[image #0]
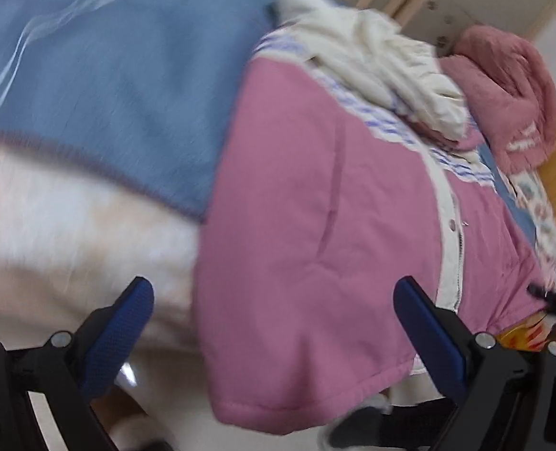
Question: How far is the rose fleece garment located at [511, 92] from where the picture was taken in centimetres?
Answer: 81.6 centimetres.

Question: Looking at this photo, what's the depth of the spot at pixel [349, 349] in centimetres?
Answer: 17.8 centimetres.

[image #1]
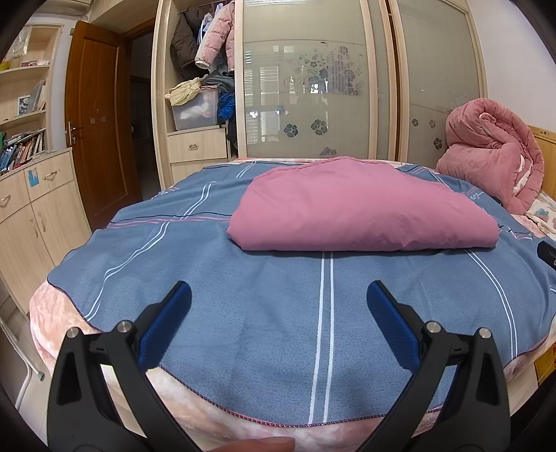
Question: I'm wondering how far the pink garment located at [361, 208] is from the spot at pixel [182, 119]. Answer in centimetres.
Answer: 134.5 centimetres.

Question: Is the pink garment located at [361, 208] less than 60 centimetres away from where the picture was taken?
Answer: Yes.

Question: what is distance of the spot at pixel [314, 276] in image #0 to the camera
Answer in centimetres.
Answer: 16.7 centimetres.

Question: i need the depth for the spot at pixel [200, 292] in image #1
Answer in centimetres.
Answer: 24.2 centimetres.

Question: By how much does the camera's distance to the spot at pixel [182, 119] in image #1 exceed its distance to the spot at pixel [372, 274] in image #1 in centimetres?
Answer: 92.2 centimetres.

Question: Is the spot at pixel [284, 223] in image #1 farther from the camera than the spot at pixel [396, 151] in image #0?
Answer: Yes.

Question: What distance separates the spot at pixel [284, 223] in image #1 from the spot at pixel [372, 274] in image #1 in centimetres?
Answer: 14.8 centimetres.

